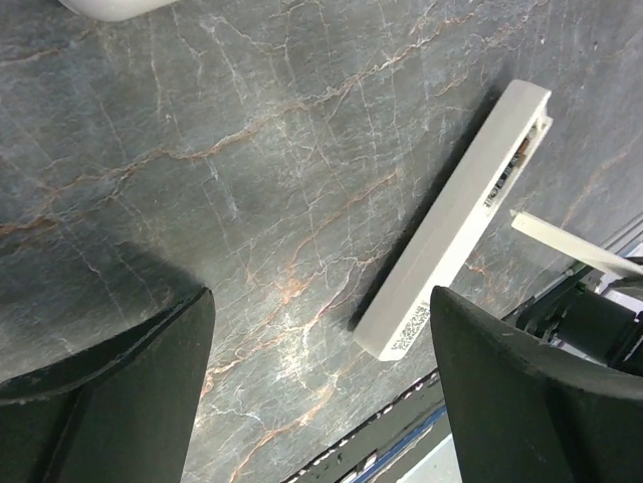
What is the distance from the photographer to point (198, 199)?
0.133 meters

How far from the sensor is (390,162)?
0.185 metres

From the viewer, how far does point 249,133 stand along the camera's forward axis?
0.443 ft

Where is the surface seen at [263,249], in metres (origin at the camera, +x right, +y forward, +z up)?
(-0.021, 0.159, -0.003)

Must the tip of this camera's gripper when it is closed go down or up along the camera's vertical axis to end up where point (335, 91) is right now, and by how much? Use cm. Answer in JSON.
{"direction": "up", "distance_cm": 7.1}

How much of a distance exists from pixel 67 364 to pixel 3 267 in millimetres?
40

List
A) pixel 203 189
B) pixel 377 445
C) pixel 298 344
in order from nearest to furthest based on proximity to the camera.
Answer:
pixel 203 189 < pixel 298 344 < pixel 377 445

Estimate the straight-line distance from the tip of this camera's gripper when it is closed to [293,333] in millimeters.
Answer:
50

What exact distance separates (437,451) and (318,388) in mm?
243

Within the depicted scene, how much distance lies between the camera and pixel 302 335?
0.198 m

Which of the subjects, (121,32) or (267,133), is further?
(267,133)

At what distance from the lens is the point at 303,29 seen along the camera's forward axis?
132mm

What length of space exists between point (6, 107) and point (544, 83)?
251 millimetres

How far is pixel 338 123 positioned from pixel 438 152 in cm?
6.8

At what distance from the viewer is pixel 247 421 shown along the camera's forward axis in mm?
199

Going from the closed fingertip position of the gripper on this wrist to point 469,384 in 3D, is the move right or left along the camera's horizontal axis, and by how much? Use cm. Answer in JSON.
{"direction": "right", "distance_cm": 3.8}

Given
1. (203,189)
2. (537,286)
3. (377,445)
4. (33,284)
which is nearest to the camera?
(33,284)

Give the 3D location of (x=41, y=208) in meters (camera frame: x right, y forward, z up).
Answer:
(-0.069, 0.106, 0.008)

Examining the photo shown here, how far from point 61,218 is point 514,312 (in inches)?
14.86

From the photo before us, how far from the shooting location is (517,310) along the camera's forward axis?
15.57 inches

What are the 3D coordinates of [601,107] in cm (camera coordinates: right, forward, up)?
(20.5, 31.4, 9.8)

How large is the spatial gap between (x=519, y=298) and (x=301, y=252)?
0.924 feet

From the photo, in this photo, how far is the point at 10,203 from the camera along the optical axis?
10.2 centimetres

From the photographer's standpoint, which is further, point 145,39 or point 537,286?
point 537,286

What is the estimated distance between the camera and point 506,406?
0.086 meters

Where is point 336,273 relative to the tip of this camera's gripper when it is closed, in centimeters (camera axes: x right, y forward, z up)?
(0.7, 4.4, 0.5)
